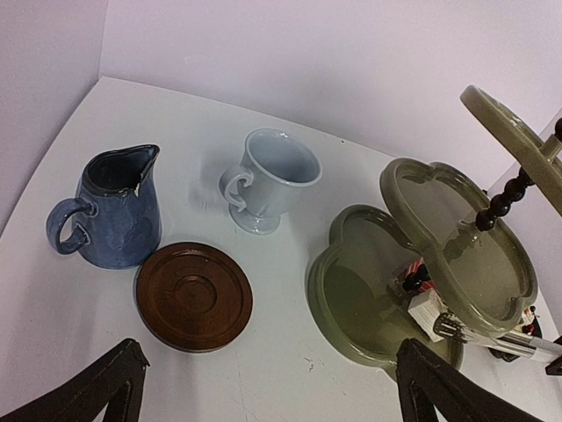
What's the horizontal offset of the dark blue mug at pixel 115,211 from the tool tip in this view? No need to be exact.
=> 5 inches to the left.
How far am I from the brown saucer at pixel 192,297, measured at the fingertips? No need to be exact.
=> 7 inches.
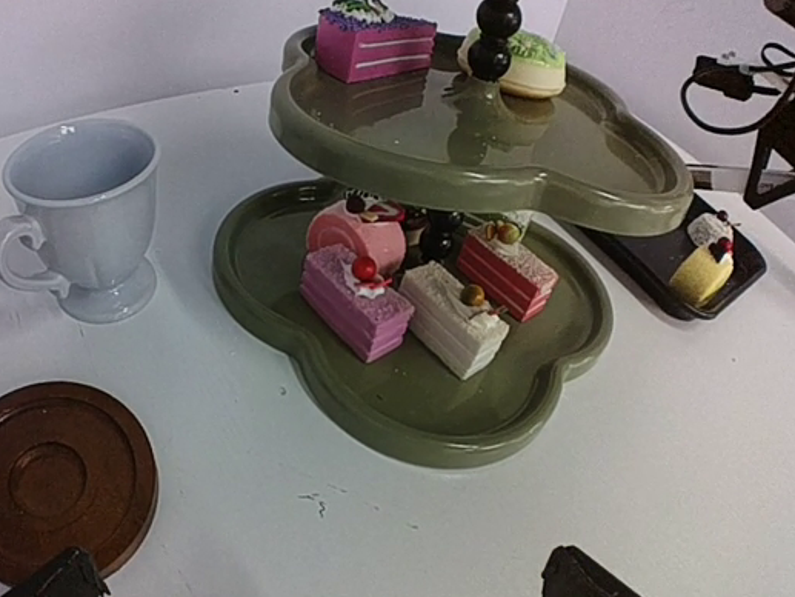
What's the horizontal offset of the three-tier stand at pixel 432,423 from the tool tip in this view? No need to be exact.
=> 2 inches to the right.
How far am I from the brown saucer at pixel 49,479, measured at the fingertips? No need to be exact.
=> 7 inches.
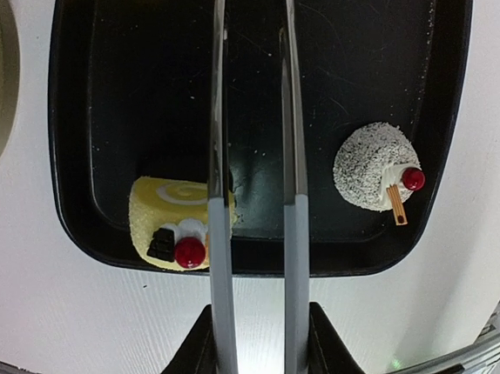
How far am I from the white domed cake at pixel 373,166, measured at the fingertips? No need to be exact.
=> 4 inches.
